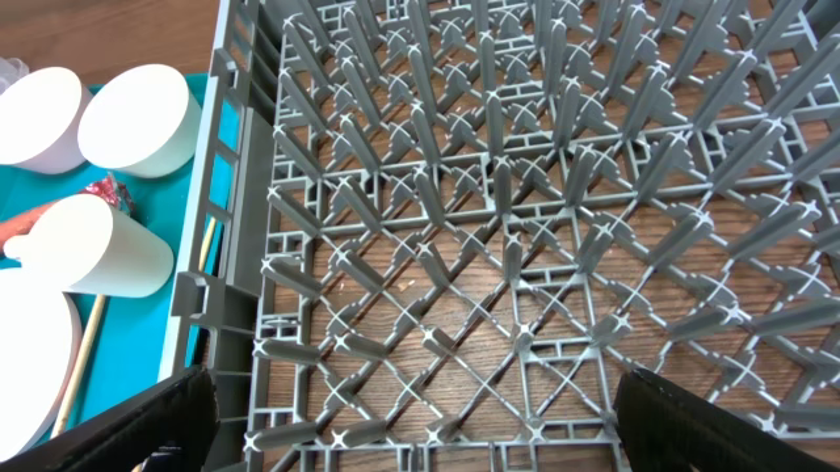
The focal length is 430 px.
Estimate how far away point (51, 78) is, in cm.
45.1
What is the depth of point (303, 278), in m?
0.32
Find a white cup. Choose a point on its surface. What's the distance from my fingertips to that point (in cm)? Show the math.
Where the fingertips would meet: pixel (415, 390), depth ~ 9.5 cm
White cup: pixel (88, 251), depth ~ 31.6 cm
Forward = object depth - fingertip depth = 31.6 - 9.5 = 22.1 cm
Right of the fingertips ~ -24.5 cm
Down from the fingertips ~ -2.2 cm
Straight-line distance = sqrt(forward**2 + right**2 + down**2) = sqrt(22.1**2 + (-24.5)**2 + (-2.2)**2) = 33.1 cm
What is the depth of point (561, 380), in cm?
29.6
